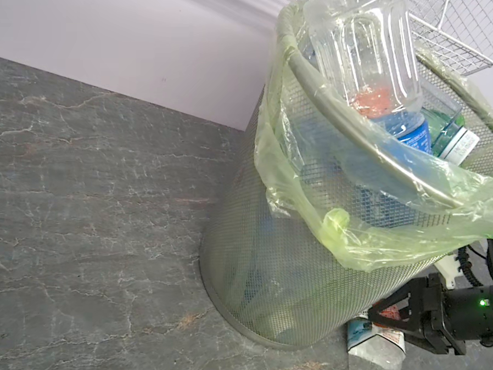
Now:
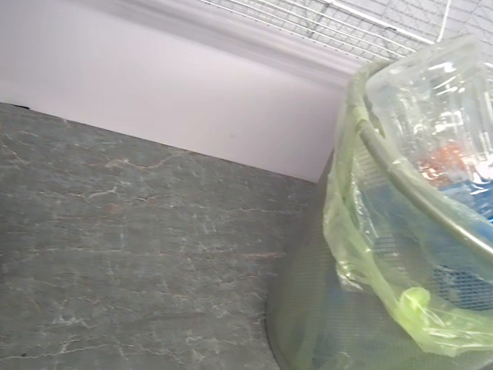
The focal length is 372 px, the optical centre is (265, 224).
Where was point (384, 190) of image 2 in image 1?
[310, 117]
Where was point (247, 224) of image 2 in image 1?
[180, 170]
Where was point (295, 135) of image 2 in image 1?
[228, 81]
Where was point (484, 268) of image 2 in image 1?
[394, 186]
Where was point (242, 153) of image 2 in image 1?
[174, 98]
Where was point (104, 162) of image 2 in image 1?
[17, 98]
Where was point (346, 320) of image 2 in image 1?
[275, 250]
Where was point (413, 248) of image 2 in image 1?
[335, 171]
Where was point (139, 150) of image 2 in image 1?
[59, 88]
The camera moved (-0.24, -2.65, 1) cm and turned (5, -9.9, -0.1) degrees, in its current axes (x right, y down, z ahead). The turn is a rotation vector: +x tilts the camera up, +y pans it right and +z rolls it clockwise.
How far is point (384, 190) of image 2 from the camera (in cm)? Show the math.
In image 1: (310, 117)
Lens distortion: small, but non-square pixels can throw off triangulation
Estimated depth ≈ 24.2 cm
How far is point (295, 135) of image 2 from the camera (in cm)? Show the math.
In image 1: (228, 81)
Lens distortion: small, but non-square pixels can throw off triangulation
Estimated depth ≈ 63.2 cm
